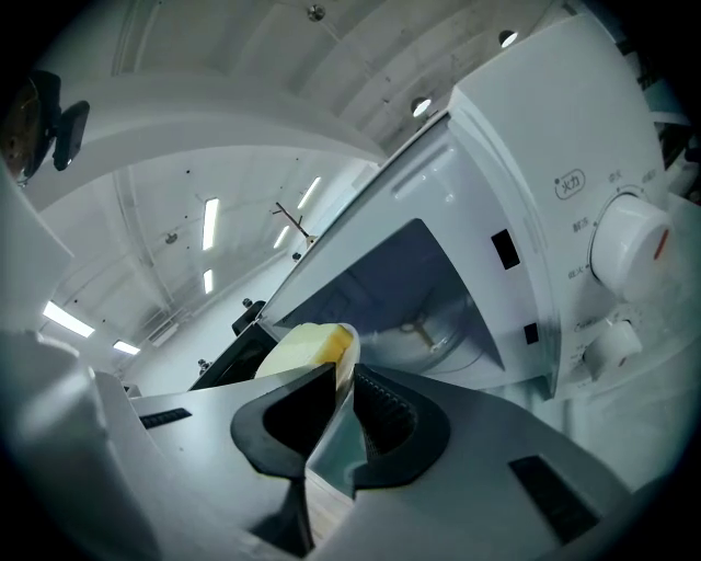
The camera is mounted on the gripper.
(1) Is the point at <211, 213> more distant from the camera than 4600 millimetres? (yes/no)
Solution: no
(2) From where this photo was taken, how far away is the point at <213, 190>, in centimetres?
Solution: 226.6
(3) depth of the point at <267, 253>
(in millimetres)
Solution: 5062
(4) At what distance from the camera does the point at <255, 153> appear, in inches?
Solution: 95.7
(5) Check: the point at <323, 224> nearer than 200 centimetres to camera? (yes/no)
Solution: no
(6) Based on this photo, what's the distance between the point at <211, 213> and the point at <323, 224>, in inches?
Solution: 132.7
